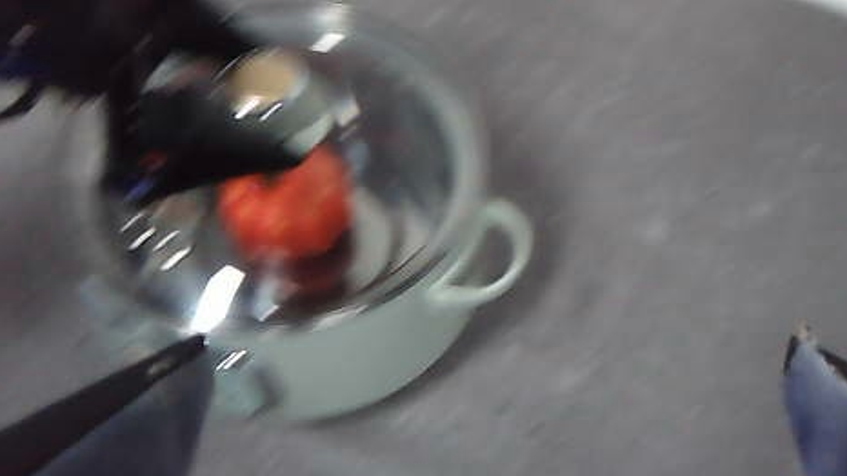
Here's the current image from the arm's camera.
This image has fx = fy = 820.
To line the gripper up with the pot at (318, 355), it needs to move 95 millimetres to the left.
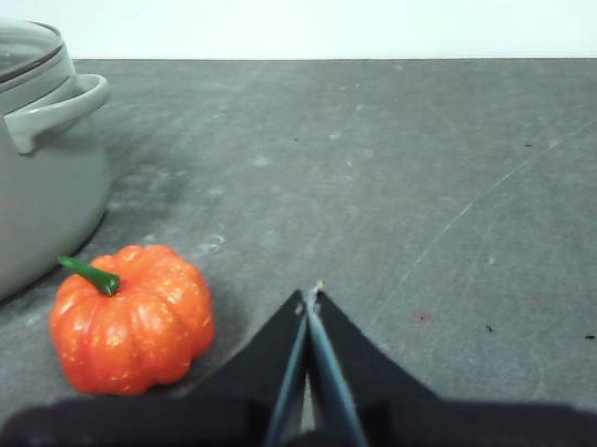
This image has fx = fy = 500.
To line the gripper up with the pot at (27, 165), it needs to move 164 millimetres to the left.
